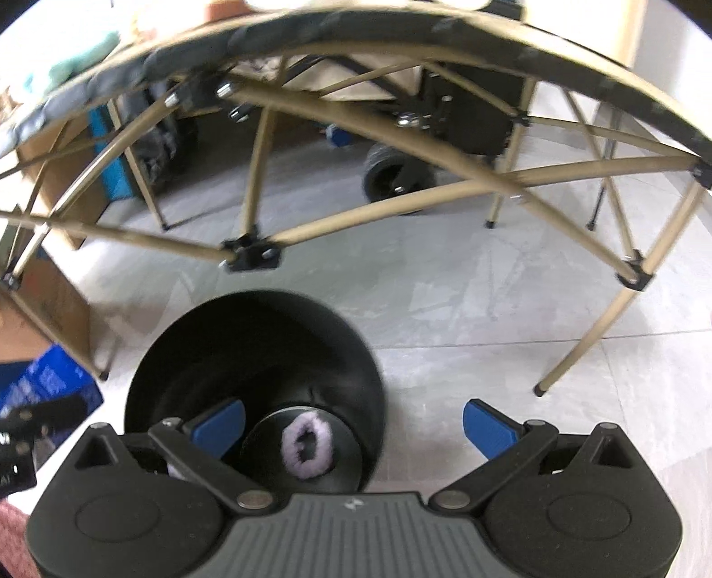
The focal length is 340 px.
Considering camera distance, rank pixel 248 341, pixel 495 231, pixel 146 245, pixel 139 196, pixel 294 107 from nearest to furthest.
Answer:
pixel 294 107 → pixel 146 245 → pixel 248 341 → pixel 495 231 → pixel 139 196

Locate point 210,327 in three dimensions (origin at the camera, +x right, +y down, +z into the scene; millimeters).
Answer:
(-139, 35, 298)

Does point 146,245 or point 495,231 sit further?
point 495,231

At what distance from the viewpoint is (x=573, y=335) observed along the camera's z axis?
22.83 inches

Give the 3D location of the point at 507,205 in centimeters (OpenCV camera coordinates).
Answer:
(41.1, -23.5, 83.5)

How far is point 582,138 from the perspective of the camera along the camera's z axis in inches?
45.25

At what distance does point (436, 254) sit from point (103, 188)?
1.051 metres

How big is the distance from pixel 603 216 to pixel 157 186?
143.8 cm

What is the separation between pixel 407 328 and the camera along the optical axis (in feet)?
1.943

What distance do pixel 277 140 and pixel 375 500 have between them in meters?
1.176

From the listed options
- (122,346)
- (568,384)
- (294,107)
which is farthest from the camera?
(122,346)

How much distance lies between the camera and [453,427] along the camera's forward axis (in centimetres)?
47.8

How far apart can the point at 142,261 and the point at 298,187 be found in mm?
448

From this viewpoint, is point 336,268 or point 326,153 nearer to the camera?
point 336,268

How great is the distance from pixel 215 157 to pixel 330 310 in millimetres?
984

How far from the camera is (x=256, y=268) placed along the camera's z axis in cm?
27.4

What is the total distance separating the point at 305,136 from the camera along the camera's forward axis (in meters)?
1.063

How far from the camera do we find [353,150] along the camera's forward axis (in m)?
0.991

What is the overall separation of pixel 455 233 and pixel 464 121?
0.298 meters

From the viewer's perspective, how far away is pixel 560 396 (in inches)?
19.73

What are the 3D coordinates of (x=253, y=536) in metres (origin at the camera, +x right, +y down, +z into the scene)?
(-0.017, 0.039, 0.041)

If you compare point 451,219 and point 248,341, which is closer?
point 248,341

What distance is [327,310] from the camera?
279 mm
